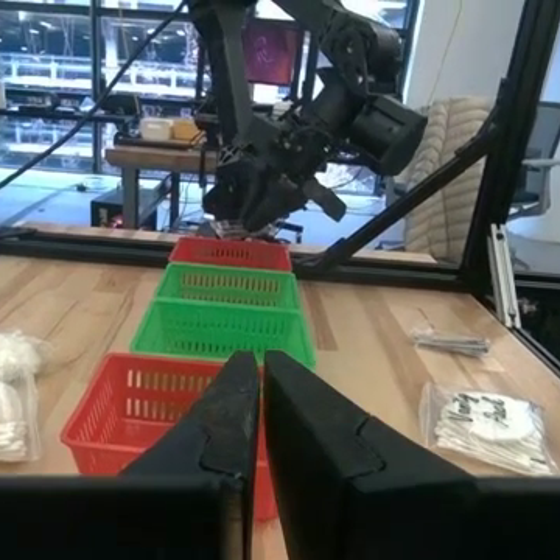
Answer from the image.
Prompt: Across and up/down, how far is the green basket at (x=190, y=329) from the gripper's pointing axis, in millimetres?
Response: left: 41; down: 162

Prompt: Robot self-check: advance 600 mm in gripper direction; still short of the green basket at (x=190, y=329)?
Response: No

